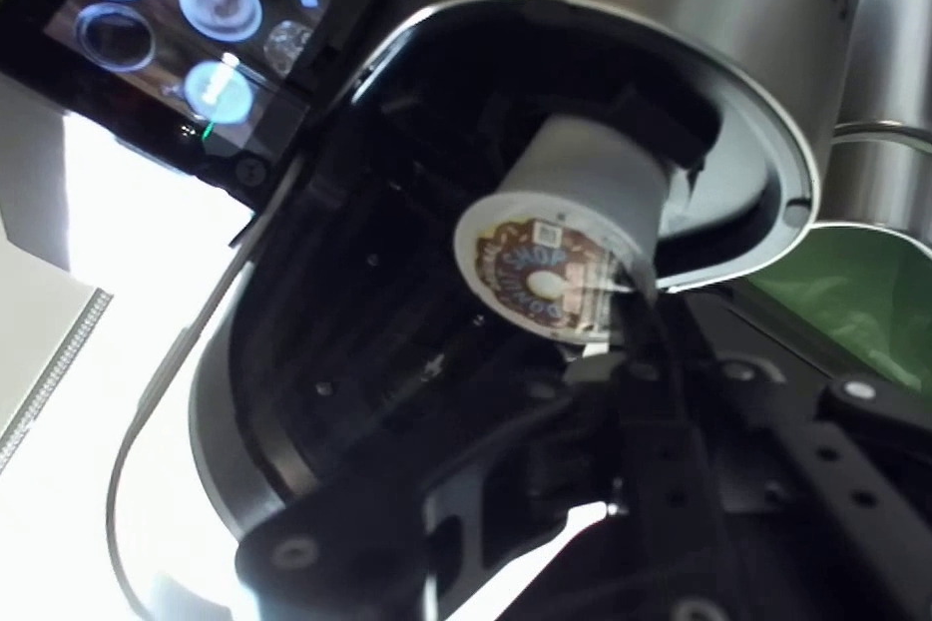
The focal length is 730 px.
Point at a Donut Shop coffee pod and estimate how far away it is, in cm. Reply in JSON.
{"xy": [569, 212], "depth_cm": 16.0}
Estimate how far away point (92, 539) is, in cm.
72.2
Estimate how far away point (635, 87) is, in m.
0.164
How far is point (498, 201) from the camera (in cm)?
16.6
